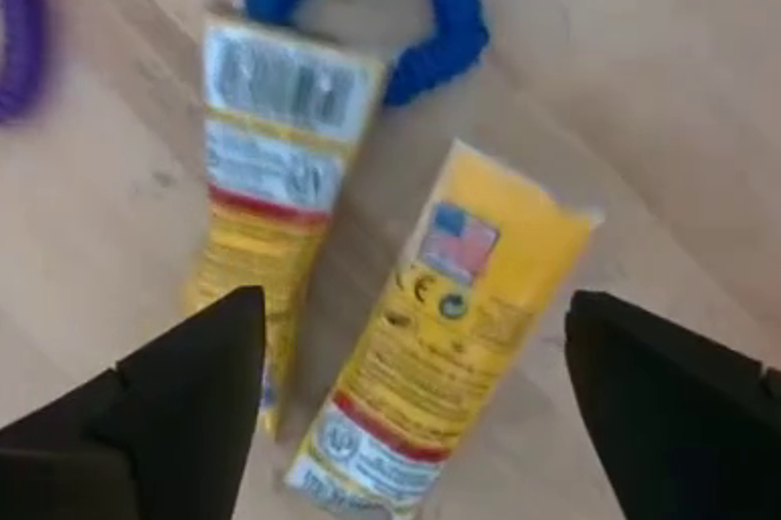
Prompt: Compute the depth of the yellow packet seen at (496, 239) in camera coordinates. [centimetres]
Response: The camera is separated from the yellow packet seen at (496, 239) by 13.1 cm.

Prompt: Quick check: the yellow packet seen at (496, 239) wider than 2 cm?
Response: yes

